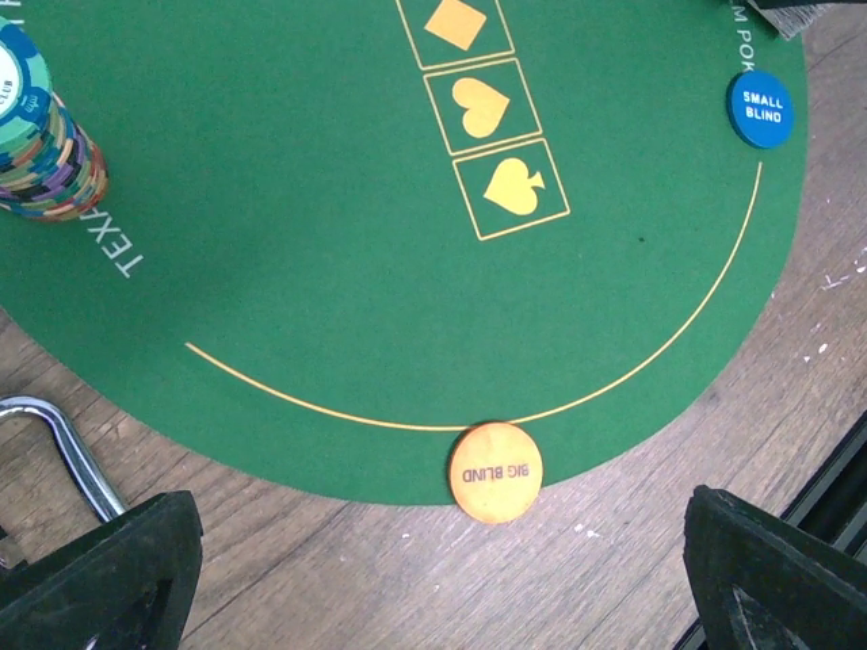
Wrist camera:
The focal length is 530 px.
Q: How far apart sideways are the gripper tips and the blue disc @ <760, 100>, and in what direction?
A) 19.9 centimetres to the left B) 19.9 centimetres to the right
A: B
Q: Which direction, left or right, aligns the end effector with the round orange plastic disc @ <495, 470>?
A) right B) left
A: A
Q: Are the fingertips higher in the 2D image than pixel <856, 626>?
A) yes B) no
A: A
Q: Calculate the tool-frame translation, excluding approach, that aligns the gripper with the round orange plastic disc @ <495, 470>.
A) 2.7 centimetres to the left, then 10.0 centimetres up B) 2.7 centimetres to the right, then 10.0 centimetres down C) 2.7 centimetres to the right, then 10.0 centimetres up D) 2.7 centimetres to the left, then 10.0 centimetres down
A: B
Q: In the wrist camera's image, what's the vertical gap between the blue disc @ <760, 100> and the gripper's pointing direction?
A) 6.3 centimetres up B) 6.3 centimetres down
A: A
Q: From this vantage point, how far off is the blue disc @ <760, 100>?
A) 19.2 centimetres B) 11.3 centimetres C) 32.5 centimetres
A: C
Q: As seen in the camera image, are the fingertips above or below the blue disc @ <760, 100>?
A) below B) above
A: A
